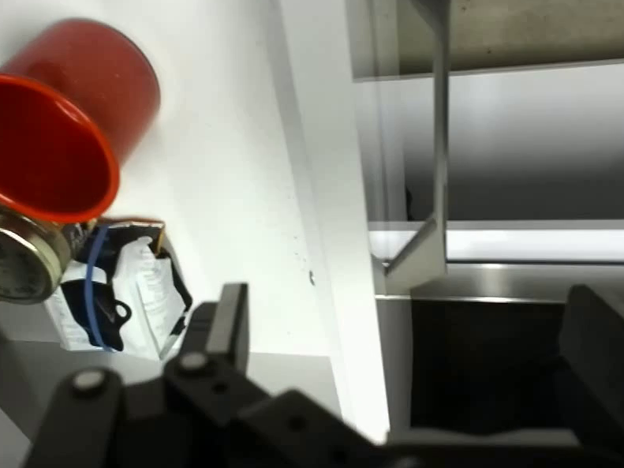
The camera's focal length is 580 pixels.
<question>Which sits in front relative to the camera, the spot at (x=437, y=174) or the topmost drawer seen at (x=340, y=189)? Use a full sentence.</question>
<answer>Of the spot at (x=437, y=174) and the topmost drawer seen at (x=340, y=189), the one in front from the camera's view is the topmost drawer seen at (x=340, y=189).</answer>
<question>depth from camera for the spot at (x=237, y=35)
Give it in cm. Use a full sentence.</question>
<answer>From where the picture was taken, the spot at (x=237, y=35) is about 31.2 cm away.</answer>
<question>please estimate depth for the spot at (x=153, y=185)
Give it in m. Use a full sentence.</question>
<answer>The distance between the lens and the spot at (x=153, y=185) is 0.397 m.</answer>
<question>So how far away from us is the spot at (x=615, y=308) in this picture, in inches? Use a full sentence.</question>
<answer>The spot at (x=615, y=308) appears at a camera distance of 5.6 in.</answer>
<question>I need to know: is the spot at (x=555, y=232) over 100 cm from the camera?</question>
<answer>no</answer>
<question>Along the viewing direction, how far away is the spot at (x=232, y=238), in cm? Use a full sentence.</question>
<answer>From where the picture was taken, the spot at (x=232, y=238) is about 42.1 cm away.</answer>
